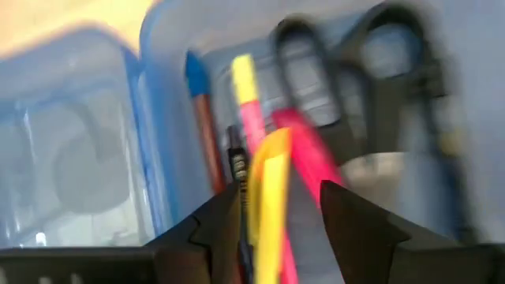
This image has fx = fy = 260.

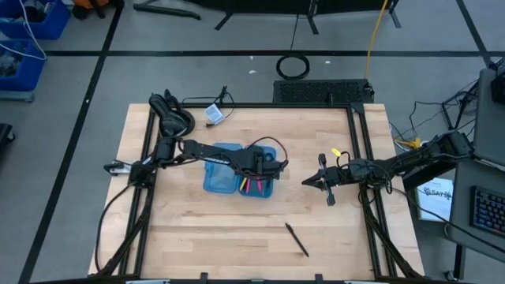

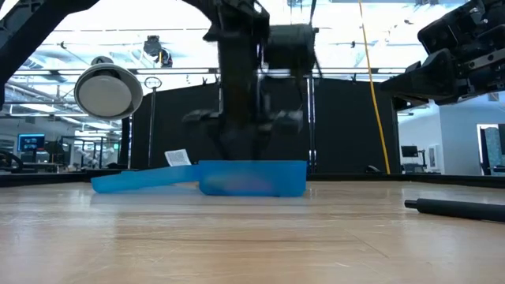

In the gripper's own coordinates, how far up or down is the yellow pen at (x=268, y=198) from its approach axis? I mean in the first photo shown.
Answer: 1 mm down
